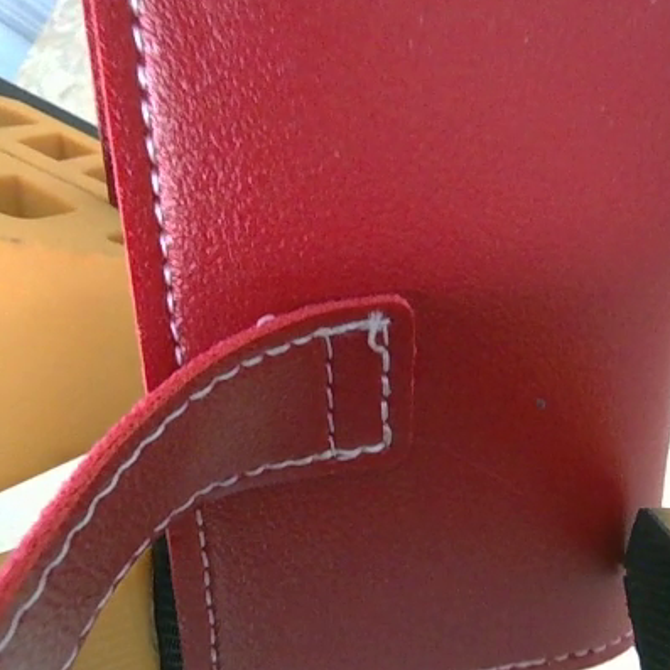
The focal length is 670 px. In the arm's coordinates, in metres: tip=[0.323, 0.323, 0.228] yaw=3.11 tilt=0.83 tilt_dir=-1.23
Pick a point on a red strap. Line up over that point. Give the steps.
Red strap: pixel (179, 458)
Where the gripper would land: (416, 541)
Error right in the image ≈ -0.008 m
Error up in the image ≈ 0.009 m
Image right, in the arm's axes = (cos(yaw), sin(yaw)) = (cos(3.11), sin(3.11)) = (-1.000, 0.032)
Image up, in the arm's axes = (-sin(yaw), cos(yaw)) = (-0.032, -1.000)
Move = error right × image right + error up × image up = -0.008 × (-1.000, 0.032) + 0.009 × (-0.032, -1.000) = (0.008, -0.009) m
Target = tip + move = (0.323, 0.323) + (0.008, -0.009) = (0.331, 0.314) m
Distance to move = √(0.008² + (-0.009)²) = 0.012 m
Lined up before the move (within 0.02 m)? 0.012 < 0.02, so yes
